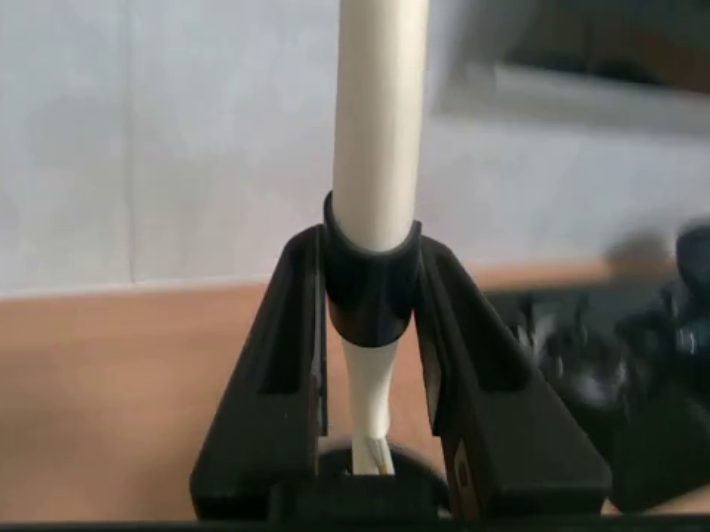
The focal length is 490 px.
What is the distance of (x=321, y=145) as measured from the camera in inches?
25.20

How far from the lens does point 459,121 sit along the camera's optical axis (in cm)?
66.4

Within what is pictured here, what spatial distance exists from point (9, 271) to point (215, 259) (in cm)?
26.0

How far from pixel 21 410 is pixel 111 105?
0.342 metres

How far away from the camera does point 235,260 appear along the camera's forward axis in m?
0.713

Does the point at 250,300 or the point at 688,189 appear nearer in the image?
the point at 250,300

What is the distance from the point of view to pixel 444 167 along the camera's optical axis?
2.295 feet

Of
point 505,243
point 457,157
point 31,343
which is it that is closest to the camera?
point 31,343

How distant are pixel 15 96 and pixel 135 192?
0.158 metres

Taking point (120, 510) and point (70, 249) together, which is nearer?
point (120, 510)

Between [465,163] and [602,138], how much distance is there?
0.748ft

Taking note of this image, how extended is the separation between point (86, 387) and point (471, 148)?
1.927 ft

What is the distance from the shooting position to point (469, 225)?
804 millimetres

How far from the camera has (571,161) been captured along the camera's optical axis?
761mm

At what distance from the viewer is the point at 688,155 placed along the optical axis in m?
0.871

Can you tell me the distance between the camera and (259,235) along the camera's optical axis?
0.701 meters

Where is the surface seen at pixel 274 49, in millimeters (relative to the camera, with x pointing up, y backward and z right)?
(246, -545, -92)

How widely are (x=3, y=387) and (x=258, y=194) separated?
37.4cm

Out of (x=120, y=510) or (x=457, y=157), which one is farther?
(x=457, y=157)

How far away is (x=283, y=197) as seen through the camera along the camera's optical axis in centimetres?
67.3

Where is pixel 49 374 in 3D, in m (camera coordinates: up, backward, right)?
(-0.125, -0.534, -0.351)

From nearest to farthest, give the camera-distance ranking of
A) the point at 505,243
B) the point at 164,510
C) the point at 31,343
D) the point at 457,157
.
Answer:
the point at 164,510
the point at 31,343
the point at 457,157
the point at 505,243

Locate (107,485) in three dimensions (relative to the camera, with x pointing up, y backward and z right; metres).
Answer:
(-0.213, -0.452, -0.241)
